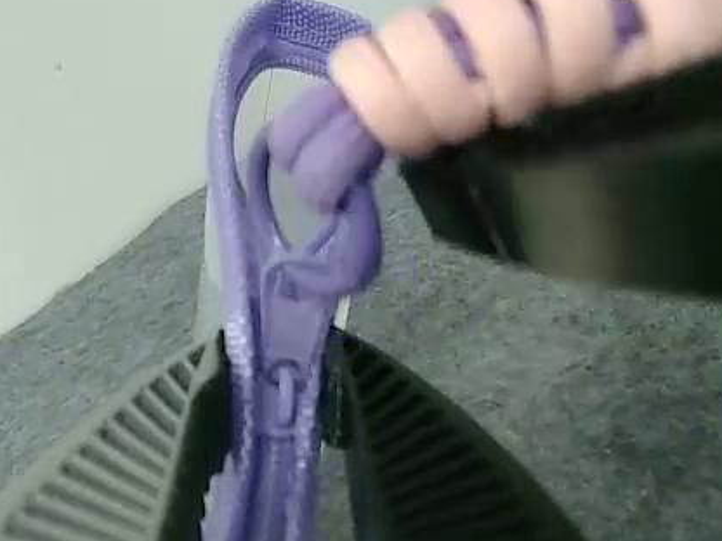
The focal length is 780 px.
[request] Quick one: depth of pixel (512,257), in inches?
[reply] About 3.6 inches
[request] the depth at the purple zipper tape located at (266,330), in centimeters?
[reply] About 12.8 centimeters
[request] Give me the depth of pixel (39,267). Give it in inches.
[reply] About 20.0 inches
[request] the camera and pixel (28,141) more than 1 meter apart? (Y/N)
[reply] N
